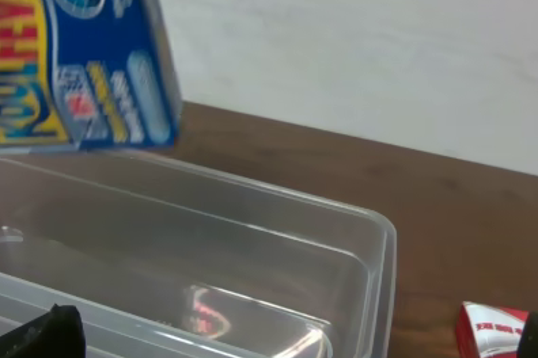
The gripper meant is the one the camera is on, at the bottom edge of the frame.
does the container @ (224, 273) fall within 10 cm of gripper tips No.
